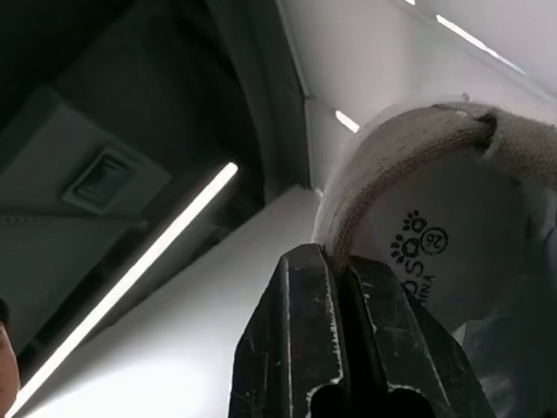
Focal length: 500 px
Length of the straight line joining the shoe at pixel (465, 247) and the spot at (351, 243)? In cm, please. 4.1 centimeters
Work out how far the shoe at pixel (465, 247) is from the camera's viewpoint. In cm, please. 11.9 centimeters
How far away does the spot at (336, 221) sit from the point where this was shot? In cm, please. 9.4 centimeters
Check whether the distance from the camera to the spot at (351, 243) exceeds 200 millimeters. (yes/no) no
